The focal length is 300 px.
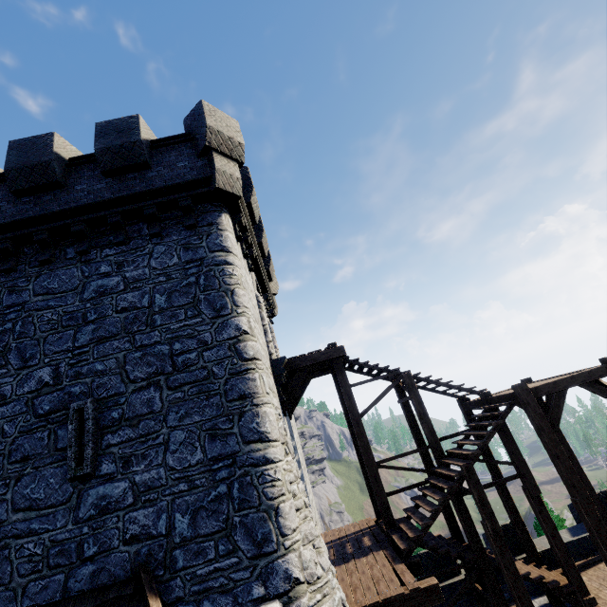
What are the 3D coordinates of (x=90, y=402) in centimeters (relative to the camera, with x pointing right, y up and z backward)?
(-474, -221, -676)

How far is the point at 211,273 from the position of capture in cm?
808

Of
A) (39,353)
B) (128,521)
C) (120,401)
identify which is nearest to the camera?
(128,521)

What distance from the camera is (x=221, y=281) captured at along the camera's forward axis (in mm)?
7980

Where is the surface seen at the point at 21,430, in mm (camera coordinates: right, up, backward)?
(-6210, -2787, -6680)

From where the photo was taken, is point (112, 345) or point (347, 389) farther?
point (347, 389)

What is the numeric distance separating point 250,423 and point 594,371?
10.1 metres

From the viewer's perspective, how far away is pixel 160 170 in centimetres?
897

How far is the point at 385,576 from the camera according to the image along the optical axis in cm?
725

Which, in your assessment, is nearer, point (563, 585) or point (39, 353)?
point (39, 353)

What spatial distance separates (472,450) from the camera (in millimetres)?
8797

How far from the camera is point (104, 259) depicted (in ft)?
27.5

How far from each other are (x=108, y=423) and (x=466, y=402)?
477 inches

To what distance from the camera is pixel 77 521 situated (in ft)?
19.6

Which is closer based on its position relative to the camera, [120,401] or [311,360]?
[120,401]

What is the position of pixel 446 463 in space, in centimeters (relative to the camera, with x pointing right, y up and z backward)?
(446, -499, -948)

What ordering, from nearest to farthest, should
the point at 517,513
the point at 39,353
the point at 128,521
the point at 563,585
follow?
the point at 128,521 < the point at 39,353 < the point at 563,585 < the point at 517,513

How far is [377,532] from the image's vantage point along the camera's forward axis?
10125mm

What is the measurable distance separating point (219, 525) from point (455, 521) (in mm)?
9069

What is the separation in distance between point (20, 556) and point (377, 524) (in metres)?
10.6

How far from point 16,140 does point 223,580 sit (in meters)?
12.5

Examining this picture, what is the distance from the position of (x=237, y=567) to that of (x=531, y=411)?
8476 millimetres

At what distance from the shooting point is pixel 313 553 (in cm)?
604
